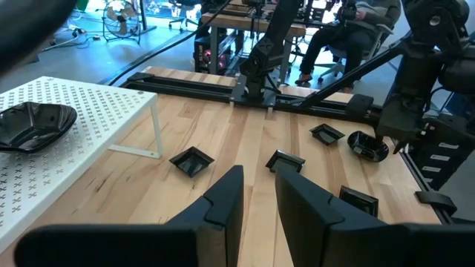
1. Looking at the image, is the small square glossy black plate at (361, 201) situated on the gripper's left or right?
right
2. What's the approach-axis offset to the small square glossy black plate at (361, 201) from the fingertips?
9.9in
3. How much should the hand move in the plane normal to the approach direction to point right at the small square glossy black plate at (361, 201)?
right: 7.9in / down: 7.5in
